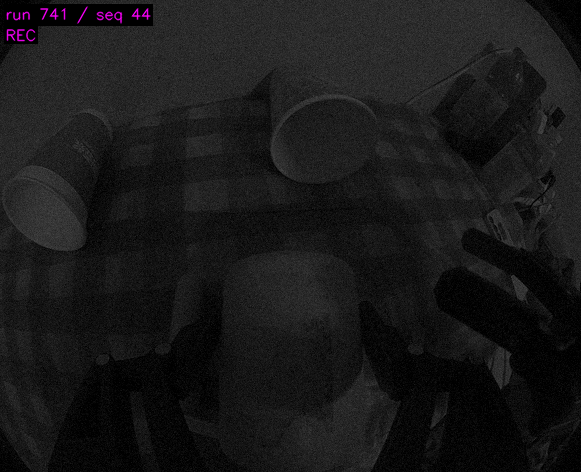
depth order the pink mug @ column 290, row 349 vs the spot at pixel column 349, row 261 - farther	spot at pixel column 349, row 261
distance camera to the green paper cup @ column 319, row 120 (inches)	7.8
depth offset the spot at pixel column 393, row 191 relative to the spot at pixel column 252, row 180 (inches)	1.3
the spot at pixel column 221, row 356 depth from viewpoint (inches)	3.5
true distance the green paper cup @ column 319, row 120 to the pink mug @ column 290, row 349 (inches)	7.7
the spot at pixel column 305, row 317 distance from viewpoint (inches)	3.3
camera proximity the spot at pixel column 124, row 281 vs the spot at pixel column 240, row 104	spot at pixel column 124, row 281
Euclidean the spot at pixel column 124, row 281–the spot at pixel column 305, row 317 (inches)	5.2
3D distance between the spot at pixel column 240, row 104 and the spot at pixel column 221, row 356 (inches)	9.9
